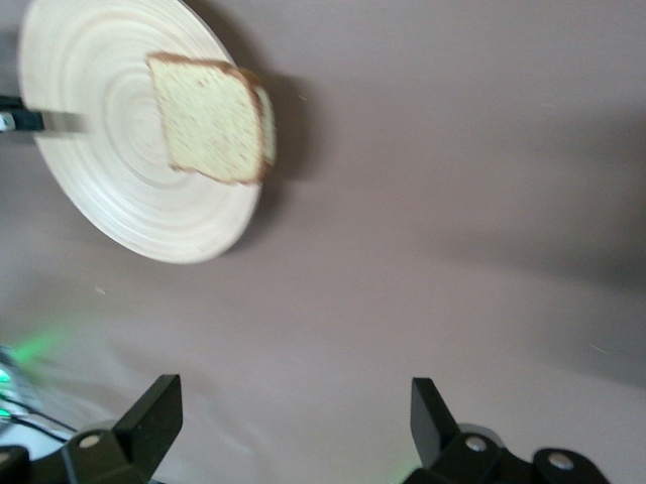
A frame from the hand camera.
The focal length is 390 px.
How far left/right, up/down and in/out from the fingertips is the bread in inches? Left: 3.5 in, up: 6.2 in and forward: 8.6 in
